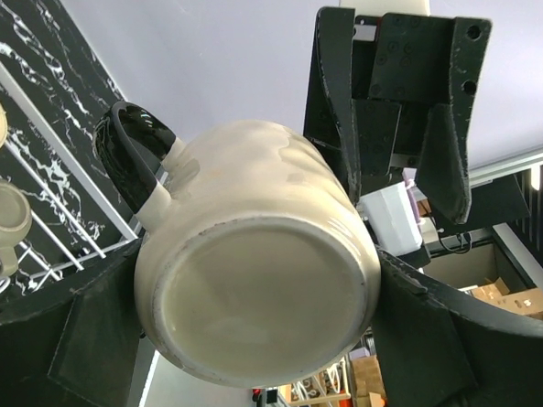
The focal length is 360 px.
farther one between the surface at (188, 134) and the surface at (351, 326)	surface at (188, 134)
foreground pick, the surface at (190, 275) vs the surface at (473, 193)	surface at (190, 275)
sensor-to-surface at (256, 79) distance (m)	0.68
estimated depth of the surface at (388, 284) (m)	0.11
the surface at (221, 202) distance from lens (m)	0.10
